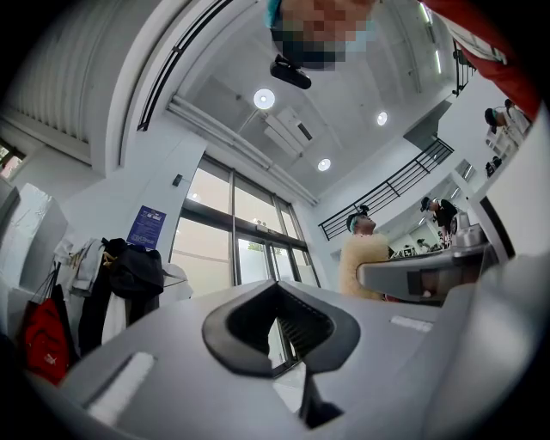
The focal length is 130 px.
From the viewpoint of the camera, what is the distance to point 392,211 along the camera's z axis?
3.40 m

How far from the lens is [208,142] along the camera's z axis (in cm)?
265.1

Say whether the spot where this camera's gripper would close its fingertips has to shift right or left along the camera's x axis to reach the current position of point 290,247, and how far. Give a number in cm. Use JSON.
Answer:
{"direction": "right", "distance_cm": 41.3}

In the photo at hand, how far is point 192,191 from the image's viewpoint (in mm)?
2078

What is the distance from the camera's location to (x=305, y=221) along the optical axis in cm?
435.4

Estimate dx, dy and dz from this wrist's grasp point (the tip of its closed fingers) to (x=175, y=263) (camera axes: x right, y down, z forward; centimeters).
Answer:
(-121.6, 50.0, 122.6)

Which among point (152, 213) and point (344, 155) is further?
point (344, 155)

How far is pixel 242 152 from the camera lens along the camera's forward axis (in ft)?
10.69

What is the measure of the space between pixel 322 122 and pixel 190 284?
5.53 meters

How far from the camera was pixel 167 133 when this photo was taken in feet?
5.83

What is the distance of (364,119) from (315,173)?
2.95m

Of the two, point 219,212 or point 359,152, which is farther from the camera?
point 359,152

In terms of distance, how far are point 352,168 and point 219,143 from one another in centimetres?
539.2

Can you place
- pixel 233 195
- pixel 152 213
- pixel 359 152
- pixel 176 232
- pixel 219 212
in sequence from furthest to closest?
pixel 359 152 > pixel 233 195 > pixel 219 212 > pixel 176 232 > pixel 152 213

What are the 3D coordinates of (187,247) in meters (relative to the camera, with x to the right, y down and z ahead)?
(-1.172, 0.400, 1.566)

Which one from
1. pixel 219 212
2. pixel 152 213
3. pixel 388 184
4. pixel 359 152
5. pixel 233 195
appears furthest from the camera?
pixel 359 152

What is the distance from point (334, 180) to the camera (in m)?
5.42

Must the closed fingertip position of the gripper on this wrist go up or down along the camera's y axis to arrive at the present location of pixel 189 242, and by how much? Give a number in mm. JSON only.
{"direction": "down", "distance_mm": 284}

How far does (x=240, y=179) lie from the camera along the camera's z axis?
3.48 m

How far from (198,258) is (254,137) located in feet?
11.84

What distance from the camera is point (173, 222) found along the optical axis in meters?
1.26

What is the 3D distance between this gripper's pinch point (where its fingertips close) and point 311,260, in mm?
3918

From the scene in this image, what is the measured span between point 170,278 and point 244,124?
3.65m

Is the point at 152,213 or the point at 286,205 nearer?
the point at 152,213

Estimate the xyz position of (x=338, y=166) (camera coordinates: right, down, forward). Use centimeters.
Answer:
(280.1, -228.2, 506.0)

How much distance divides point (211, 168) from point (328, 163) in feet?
12.49

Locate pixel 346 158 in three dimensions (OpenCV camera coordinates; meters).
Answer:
(3.146, -2.595, 4.850)
